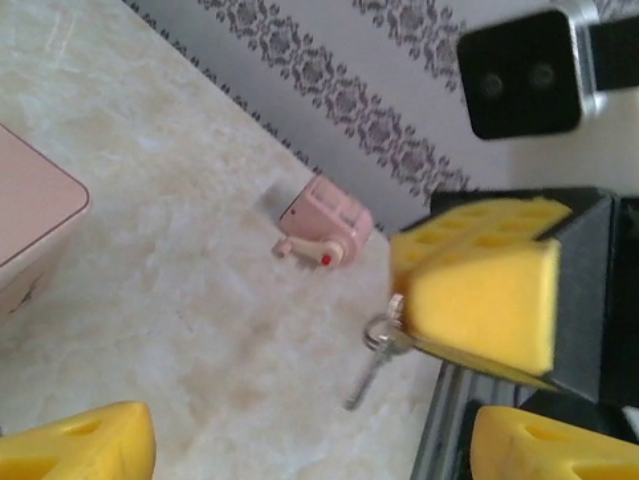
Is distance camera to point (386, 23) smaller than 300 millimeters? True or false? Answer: False.
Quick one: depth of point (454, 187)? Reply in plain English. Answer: In this image, the depth of point (454, 187) is roughly 683 millimeters.
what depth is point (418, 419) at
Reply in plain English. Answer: From where the picture was taken, point (418, 419) is about 482 millimeters away.
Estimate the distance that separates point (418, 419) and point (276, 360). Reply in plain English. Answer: The vector from point (418, 419) to point (276, 360) has a length of 153 millimeters.
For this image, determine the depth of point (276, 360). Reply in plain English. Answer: Relative to the camera, point (276, 360) sits at a depth of 428 millimeters.
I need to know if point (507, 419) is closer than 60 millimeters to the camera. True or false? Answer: False.
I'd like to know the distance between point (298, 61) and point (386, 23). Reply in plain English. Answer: The 3D distance between point (298, 61) and point (386, 23) comes to 127 millimeters.
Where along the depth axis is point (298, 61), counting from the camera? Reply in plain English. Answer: Point (298, 61) lies at roughly 694 millimeters from the camera.
